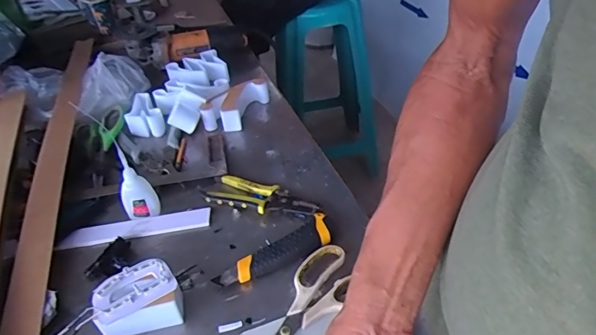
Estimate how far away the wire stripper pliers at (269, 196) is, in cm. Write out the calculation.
Edge pixels: (211, 190), (323, 213)
True size across the line of sight ≈ 15.9 cm
Size in the image = √((323 − 211)² + (213 − 190)²) = 114 px
Focal length ≈ 430 px
Depth = focal length × true size ÷ size in the image = 430 × 15.9 ÷ 114 = 60.0 cm
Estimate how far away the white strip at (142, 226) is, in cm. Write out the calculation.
Edge pixels: (60, 241), (210, 216)
True size across the line of sight ≈ 20.6 cm
Size in the image = √((210 − 60)² + (241 − 216)²) = 152 px
Depth = focal length × true size ÷ size in the image = 430 × 20.6 ÷ 152 = 58.3 cm
